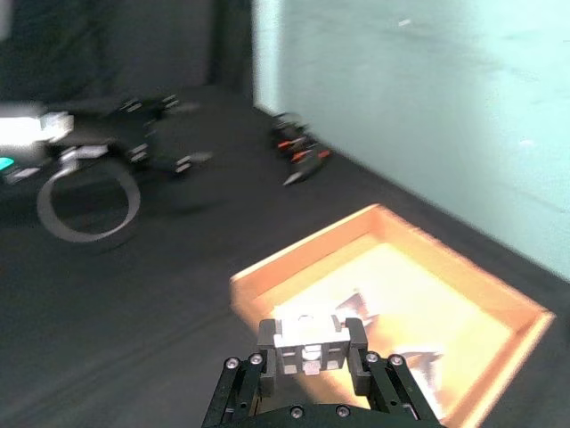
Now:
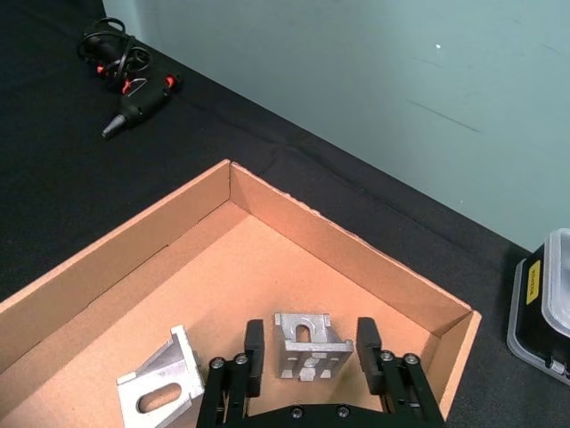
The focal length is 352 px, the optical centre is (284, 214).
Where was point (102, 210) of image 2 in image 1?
[290, 228]
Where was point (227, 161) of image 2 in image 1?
[374, 206]
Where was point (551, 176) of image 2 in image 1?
out of view
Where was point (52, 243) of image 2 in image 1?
[265, 242]
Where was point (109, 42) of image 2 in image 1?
[288, 127]
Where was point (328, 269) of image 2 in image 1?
[437, 283]
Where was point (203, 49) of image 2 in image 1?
[322, 131]
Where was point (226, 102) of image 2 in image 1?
[359, 171]
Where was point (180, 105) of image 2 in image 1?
[328, 170]
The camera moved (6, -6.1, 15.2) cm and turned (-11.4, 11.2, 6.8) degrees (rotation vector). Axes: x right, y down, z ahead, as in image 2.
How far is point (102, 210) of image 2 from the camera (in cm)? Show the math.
Match in image 1: (290, 228)
Lens distortion: small
With the camera's turn undone = (290, 228) rotated by (11.4, -11.2, -6.8) degrees = (218, 160)
Shift in x = 218 - 102 = 116 px
Pixels from centre = 218 - 284 = -66 px
Depth = (focal length × move right - pixels from centre × move ahead) / shift = (352 × 6 - (-66) × 15.2) / 116 = (2112 - (-1003.2)) / 116 = 3115.2 / 116 = 26.9 cm
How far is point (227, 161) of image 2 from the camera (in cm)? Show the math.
Match in image 1: (374, 206)
Lens distortion: small
With the camera's turn undone = (374, 206) rotated by (11.4, -11.2, -6.8) degrees = (299, 129)
Shift in x = 299 - 227 = 72 px
Pixels from centre = 299 - 284 = 15 px
Depth = (focal length × move right - pixels from centre × move ahead) / shift = (352 × 6 - 15 × 15.2) / 72 = (2112 - 228) / 72 = 1884 / 72 = 26.2 cm
